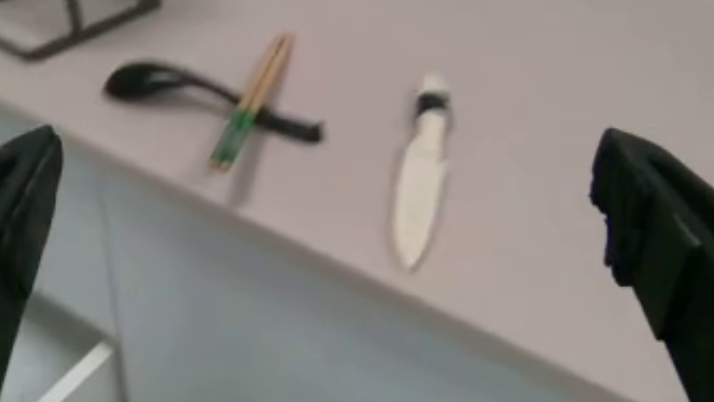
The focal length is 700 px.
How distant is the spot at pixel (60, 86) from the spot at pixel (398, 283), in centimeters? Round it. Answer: 29cm
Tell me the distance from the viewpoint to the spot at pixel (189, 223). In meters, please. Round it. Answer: 0.43m
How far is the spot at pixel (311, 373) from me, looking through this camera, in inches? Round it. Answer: 18in
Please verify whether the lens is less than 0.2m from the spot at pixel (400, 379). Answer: No
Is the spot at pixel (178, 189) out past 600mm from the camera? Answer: No
